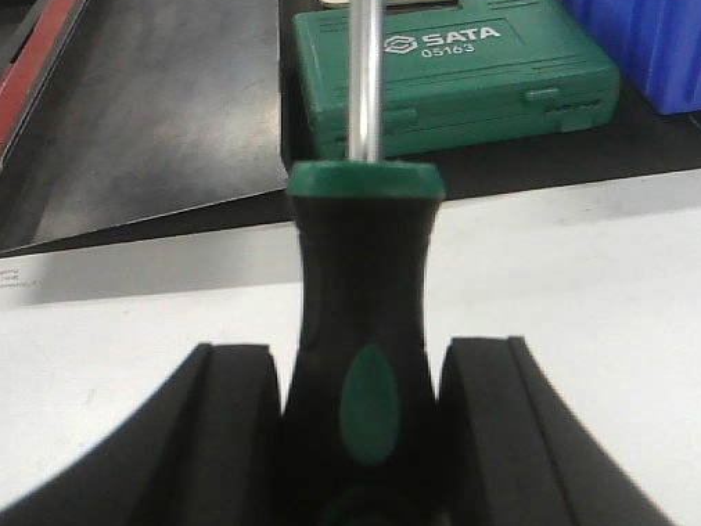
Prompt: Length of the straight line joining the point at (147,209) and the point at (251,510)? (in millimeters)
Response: 626 millimeters or so.

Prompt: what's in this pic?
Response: A screwdriver held upright between black gripper fingers above a white work surface, with a green tool case behind.

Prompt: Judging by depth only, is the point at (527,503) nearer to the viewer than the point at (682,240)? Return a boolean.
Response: true

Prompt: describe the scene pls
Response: A black gripper is holding a screwdriver with a black and green handle upright over a white surface, its metal shaft running out of the top of the frame. Behind it are a green SATA case, part of a blue object at the right, and a dark panel at the left.

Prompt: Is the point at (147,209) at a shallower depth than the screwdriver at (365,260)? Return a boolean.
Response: false

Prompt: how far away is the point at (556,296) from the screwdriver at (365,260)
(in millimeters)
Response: My estimate is 573 millimeters.

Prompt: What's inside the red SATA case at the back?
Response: The SATA case is green, not red, and it's closed so its contents can't be seen.

